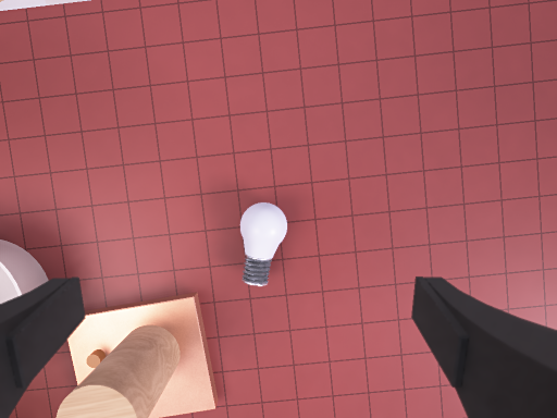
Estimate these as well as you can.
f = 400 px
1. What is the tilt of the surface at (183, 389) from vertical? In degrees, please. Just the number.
90
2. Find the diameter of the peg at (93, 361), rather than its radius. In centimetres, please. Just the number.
0.7
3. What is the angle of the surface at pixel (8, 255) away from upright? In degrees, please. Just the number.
10
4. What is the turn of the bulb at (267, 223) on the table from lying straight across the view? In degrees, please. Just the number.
81
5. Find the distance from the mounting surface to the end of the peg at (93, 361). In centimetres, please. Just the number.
0.6
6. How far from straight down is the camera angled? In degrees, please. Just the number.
5
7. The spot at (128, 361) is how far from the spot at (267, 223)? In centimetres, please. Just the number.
8.4
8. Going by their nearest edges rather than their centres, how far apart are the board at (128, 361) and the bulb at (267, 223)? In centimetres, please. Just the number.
2.8
